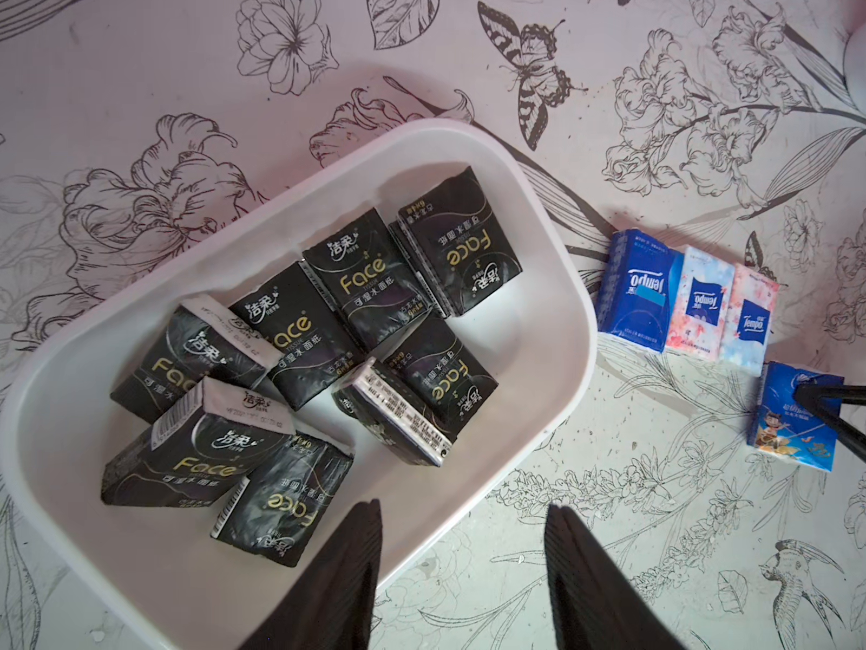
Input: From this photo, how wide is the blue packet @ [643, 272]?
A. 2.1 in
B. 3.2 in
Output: A
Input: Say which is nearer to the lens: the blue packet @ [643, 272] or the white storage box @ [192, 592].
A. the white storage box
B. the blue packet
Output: A
